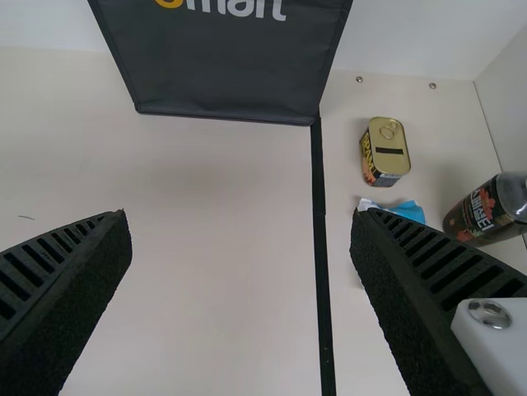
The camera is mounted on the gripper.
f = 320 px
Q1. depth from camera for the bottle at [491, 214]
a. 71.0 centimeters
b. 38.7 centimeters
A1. b. 38.7 centimeters

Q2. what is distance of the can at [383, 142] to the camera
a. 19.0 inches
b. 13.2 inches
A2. a. 19.0 inches

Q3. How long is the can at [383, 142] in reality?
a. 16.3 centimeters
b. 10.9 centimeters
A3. b. 10.9 centimeters

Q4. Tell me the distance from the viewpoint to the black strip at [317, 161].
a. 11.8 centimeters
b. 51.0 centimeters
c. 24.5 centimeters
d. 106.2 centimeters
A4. b. 51.0 centimeters

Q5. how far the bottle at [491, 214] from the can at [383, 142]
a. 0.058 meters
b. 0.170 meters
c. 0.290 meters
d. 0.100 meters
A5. b. 0.170 meters

